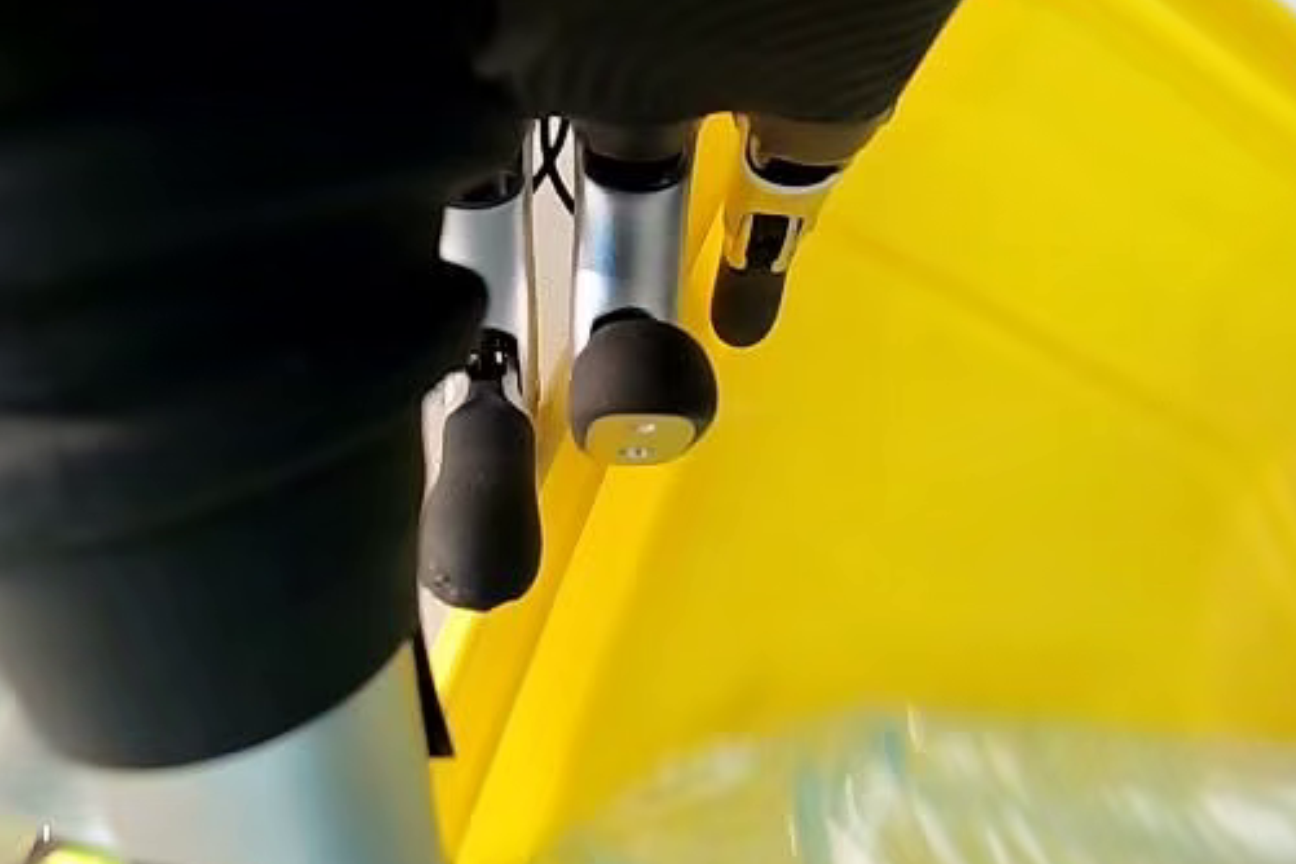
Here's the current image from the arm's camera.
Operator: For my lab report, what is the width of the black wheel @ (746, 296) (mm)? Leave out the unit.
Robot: 13
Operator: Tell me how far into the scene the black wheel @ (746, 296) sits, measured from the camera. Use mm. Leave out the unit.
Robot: 146
